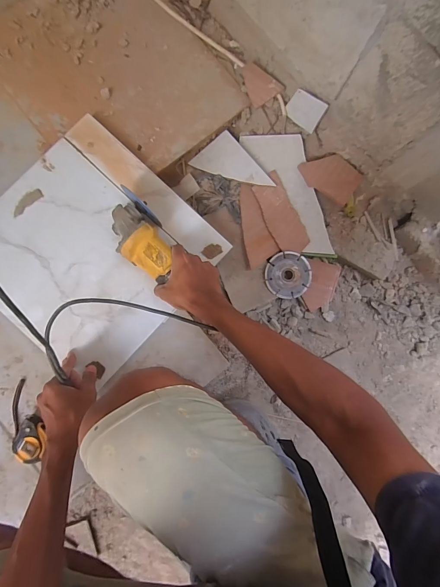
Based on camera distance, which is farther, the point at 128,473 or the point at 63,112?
the point at 63,112

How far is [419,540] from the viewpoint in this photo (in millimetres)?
209

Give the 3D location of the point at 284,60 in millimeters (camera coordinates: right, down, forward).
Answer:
(134, -486, 629)

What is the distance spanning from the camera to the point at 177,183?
2.209 ft

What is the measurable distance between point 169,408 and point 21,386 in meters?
0.460

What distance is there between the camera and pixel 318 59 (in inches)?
22.11

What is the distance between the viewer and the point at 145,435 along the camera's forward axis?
25.9cm

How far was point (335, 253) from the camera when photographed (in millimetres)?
630

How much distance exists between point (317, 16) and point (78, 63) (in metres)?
0.494

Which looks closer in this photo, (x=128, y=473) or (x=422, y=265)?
(x=128, y=473)

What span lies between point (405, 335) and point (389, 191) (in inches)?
12.33

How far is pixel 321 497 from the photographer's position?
34.5cm

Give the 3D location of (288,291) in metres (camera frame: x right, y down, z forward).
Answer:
(0.145, -0.005, 0.640)

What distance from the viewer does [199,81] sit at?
67.5 cm

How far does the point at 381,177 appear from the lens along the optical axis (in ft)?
2.026

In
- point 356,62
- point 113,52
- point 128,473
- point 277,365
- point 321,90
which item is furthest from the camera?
point 113,52

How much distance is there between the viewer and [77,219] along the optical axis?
601 mm

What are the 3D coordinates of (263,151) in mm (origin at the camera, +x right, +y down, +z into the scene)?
(98, -318, 678)

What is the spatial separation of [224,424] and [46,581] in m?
0.275

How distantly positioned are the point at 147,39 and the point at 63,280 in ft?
1.860

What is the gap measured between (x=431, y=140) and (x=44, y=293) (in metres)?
0.733

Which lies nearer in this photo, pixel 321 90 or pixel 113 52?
pixel 321 90

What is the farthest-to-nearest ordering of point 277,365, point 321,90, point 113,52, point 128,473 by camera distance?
point 113,52
point 321,90
point 277,365
point 128,473
